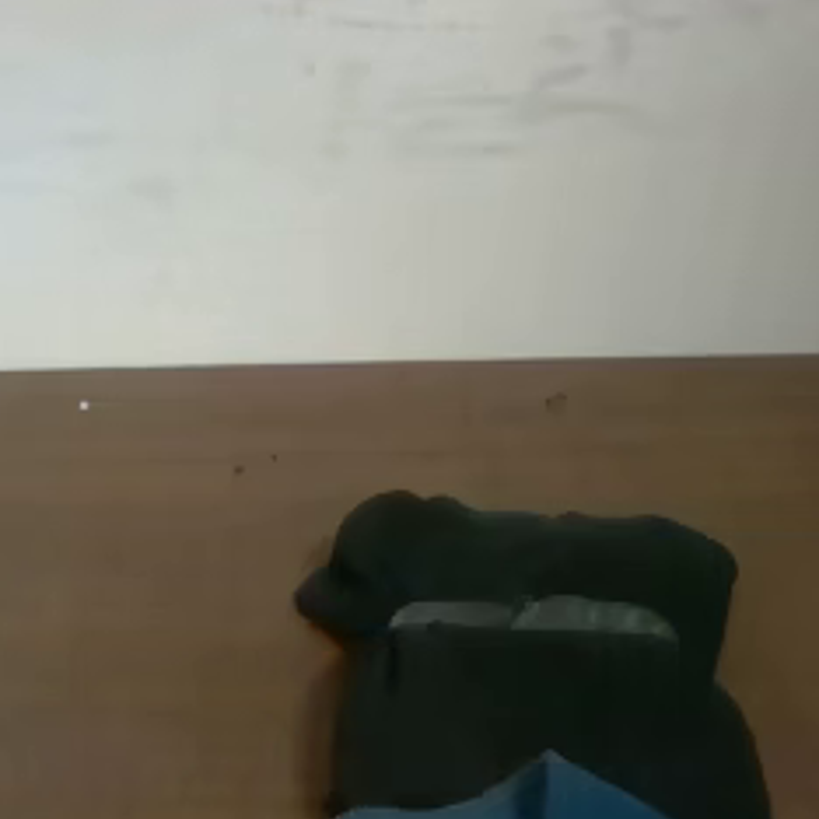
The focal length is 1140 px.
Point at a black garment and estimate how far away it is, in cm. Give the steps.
Position in the image: (425, 551)
Opposite edges: (332, 558), (724, 605)
Size in pixels = √((724 - 332)² + (605 - 558)²) = 395 px
True size ≈ 13.5 cm
Depth = focal length · true size / size in pixels = 1140 · 13.5 / 395 = 39.0 cm
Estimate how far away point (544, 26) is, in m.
0.531
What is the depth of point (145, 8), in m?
0.536
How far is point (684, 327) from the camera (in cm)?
60.5
